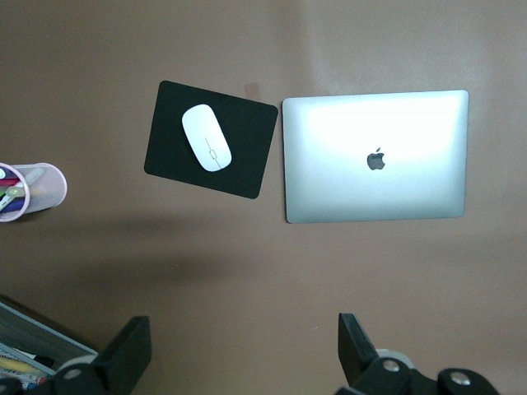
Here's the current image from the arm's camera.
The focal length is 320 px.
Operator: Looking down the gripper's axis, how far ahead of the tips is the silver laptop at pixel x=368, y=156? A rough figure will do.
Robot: 38 centimetres.
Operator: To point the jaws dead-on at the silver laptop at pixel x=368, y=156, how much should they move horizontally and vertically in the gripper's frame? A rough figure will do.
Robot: Right by 18 centimetres and up by 10 centimetres.
